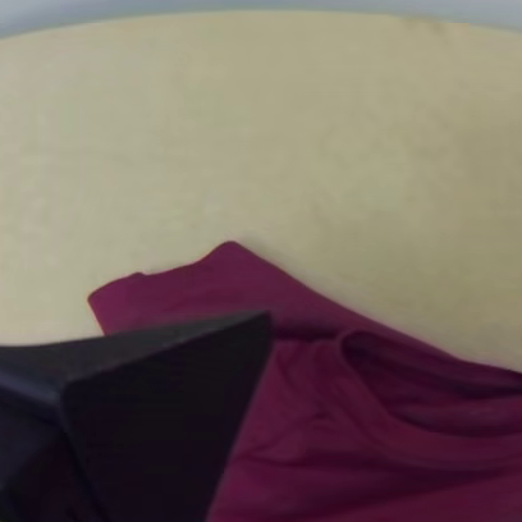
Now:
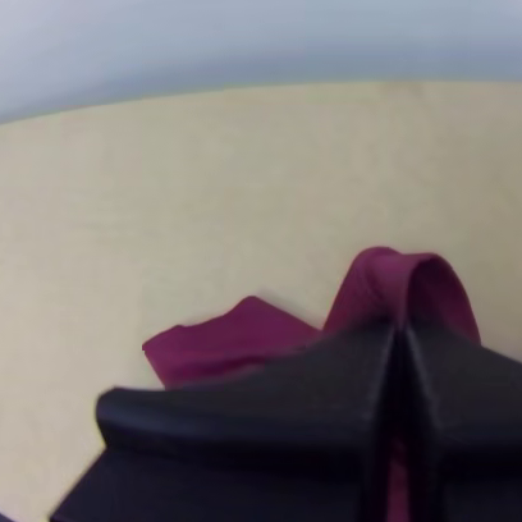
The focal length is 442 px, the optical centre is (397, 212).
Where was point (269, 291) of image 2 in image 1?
[253, 236]
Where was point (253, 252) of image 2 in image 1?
[239, 191]
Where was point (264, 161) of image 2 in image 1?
[260, 90]
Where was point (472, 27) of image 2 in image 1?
out of view
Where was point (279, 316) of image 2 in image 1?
[259, 266]
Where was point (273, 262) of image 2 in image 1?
[261, 204]
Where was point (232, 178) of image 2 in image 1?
[221, 105]
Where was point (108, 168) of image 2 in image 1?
[82, 90]
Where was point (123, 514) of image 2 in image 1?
on the gripper
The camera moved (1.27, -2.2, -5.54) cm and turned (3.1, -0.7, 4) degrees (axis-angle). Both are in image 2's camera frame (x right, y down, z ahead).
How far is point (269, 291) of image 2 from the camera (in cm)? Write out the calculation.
In image 1: (253, 236)
Lens distortion: too large to triangulate
Depth ≈ 29.8 cm
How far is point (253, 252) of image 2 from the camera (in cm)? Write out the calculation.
In image 1: (239, 191)
Lens distortion: too large to triangulate
Depth ≈ 31.2 cm
